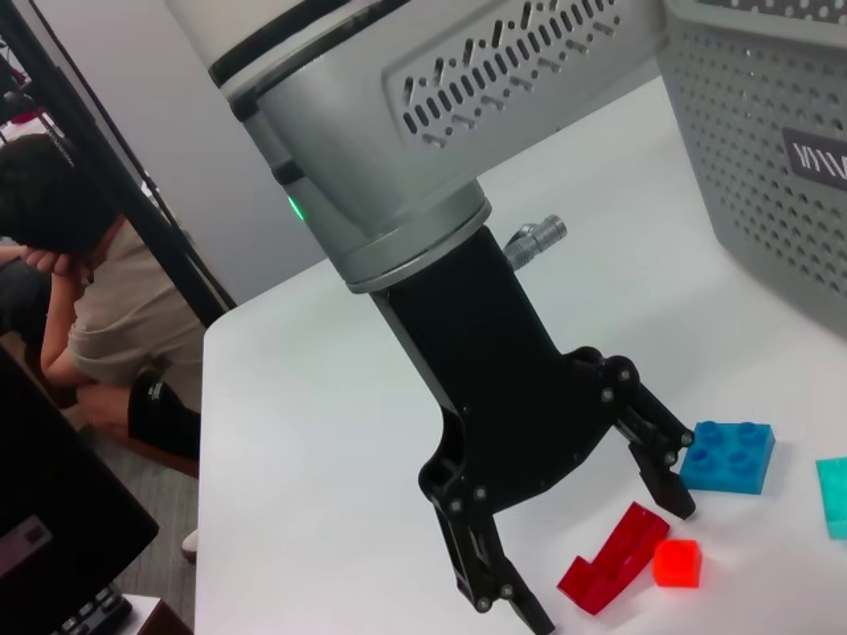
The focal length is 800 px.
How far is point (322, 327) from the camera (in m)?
0.619
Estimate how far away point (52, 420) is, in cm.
61.0
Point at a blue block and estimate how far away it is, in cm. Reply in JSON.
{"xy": [727, 457], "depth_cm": 33.5}
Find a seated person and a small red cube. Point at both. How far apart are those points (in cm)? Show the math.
Seated person: at (93, 304), depth ≈ 135.8 cm
Small red cube: at (675, 562), depth ≈ 31.0 cm
Offset across the image ≈ 67.3 cm
Depth offset = 135.8 − 31.0 = 104.8 cm
Distance = √(offset across the image² + depth offset²) = √(67.3² + 104.8²) = 124.5 cm
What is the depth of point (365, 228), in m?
0.228
